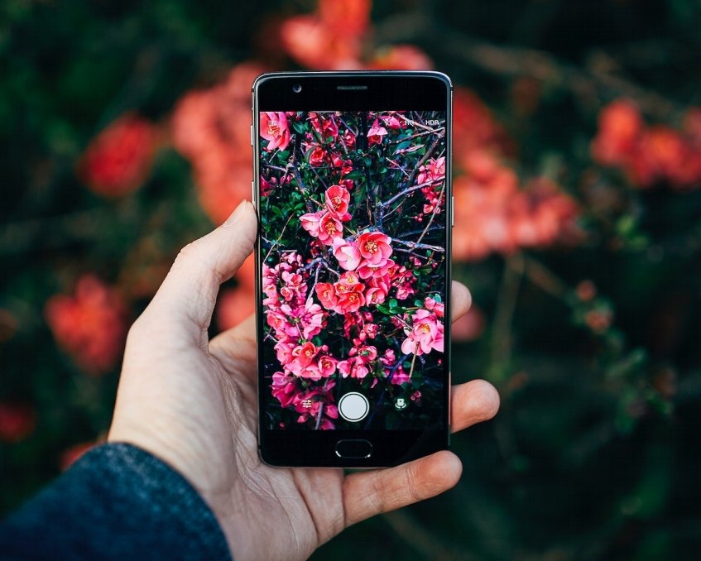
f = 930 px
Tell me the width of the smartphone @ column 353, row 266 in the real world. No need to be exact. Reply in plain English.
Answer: About 0.07 meters.
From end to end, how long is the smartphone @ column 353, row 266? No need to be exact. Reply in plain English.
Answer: Somewhere around 0.15 meters.
